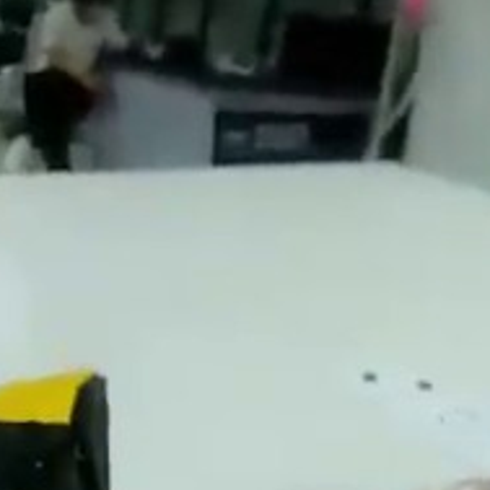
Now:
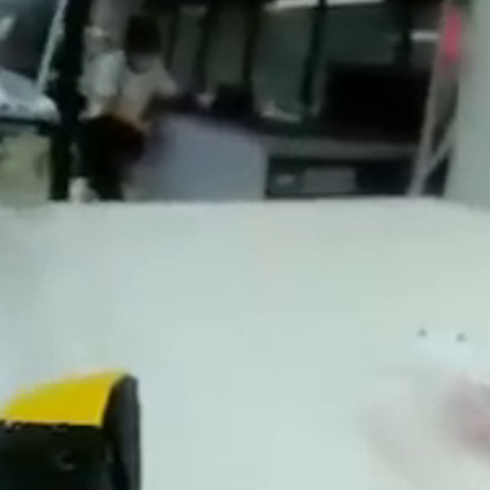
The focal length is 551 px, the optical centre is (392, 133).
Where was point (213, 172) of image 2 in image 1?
[161, 127]
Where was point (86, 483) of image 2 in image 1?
on the gripper
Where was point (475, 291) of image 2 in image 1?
[441, 301]
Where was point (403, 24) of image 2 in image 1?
out of view
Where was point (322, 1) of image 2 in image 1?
out of view
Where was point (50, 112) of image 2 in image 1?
out of view
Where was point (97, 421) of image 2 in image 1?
on the gripper
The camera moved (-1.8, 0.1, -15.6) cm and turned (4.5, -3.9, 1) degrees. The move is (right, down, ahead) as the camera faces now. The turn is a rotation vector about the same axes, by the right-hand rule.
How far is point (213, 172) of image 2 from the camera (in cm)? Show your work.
Same point in image 1: (161, 127)
Lens distortion: too large to triangulate
Depth by eye ≈ 241.7 cm
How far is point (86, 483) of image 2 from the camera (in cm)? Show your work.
Same point in image 1: it moves with the camera, so can't triangulate
Depth by eye ≈ 5.9 cm
